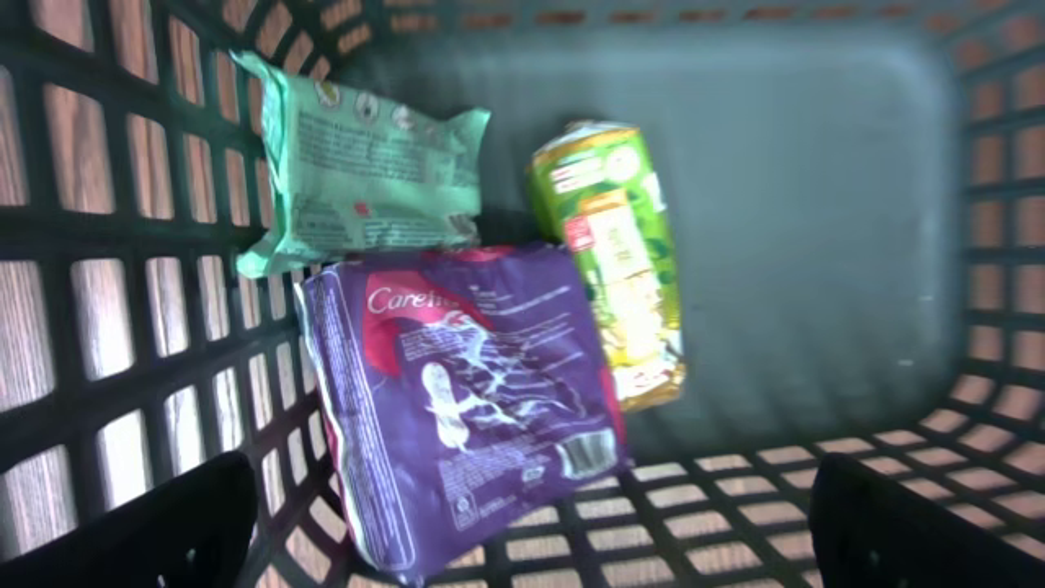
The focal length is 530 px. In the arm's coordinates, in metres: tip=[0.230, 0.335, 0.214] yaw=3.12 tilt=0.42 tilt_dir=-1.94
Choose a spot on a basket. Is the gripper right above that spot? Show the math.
Basket: pixel (851, 147)
Where the gripper would land: (478, 366)
Error right in the image ≈ 0.222 m
Error up in the image ≈ 0.109 m
Image right, in the arm's axes = (cos(yaw), sin(yaw)) = (cos(3.12), sin(3.12)) = (-1.000, 0.022)
Image up, in the arm's axes = (-sin(yaw), cos(yaw)) = (-0.022, -1.000)
Move = error right * image right + error up * image up = 0.222 * (-1.000, 0.022) + 0.109 * (-0.022, -1.000) = (-0.224, -0.104) m
Goal = tip + move = (0.230, 0.335) + (-0.224, -0.104) = (0.006, 0.231) m
Distance to move = sqrt((-0.224)^2 + (-0.104)^2) = 0.247 m
Lined up (within 0.02 m)? 0.247 >= 0.02, so no
